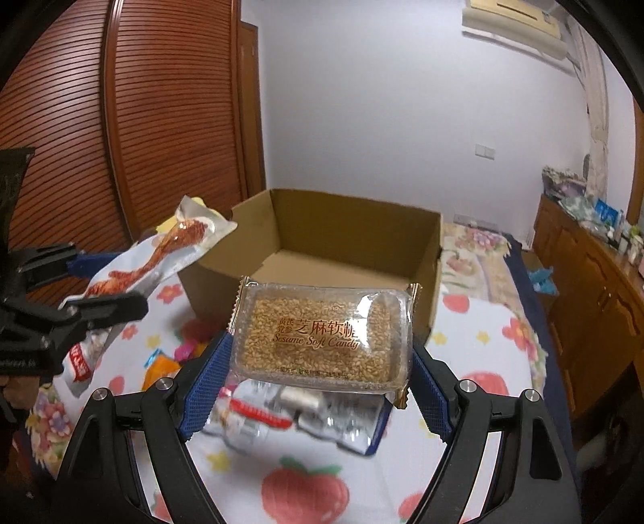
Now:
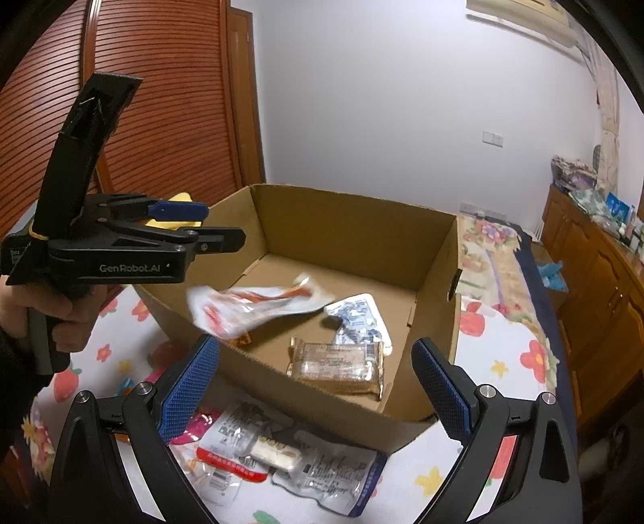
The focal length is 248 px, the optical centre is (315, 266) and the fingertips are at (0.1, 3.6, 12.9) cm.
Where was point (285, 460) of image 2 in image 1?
[311, 397]
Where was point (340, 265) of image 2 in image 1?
[345, 258]
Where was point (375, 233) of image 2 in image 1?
[375, 229]
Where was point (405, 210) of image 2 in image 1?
[399, 210]
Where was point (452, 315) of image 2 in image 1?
[434, 286]
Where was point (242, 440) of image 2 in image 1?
[271, 389]
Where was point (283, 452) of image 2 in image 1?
[308, 392]
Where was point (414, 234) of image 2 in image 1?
[407, 230]
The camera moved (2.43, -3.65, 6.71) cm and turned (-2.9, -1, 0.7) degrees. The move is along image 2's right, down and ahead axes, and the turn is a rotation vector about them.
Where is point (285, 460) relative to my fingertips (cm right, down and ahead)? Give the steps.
Same point in image 1: (311, 397)
Lens distortion: too large to triangulate
Depth by eye ≈ 14.9 cm
Right of the camera ≈ -2.3 cm
Down from the camera ≈ 15.1 cm
From the fingertips = (right, down, depth) − fingertips = (-2.3, 15.1, 14.9) − (0.1, 3.6, 12.9) = (-2.4, 11.5, 2.0) cm
If I closed now, would that point be between the fingertips? no
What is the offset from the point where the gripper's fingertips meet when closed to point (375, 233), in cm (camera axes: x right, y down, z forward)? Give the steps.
Same point in image 1: (375, 229)
Lens distortion: small
Corrected for the turn = (375, 229) rotated by (2.9, 1, -0.7) degrees = (380, 215)
Parallax in y = 215 − 233 = -18 px
Pixels from centre = 215 − 266 = -51 px
Depth = (focal length × move down − pixels from centre × move ahead) / parallax = (248 × (-3.65) − (-51) × 6.71) / (-18) = (-905.2 − (-342.21)) / (-18) = -562.99 / (-18) = 31.3 cm
Right of the camera ≈ 7.8 cm
Down from the camera ≈ -4.3 cm
From the fingertips = (right, down, depth) − fingertips = (7.8, -4.3, 31.3) − (0.1, 3.6, 12.9) = (7.7, -7.9, 18.4) cm
If I closed now, would that point be between the fingertips? no
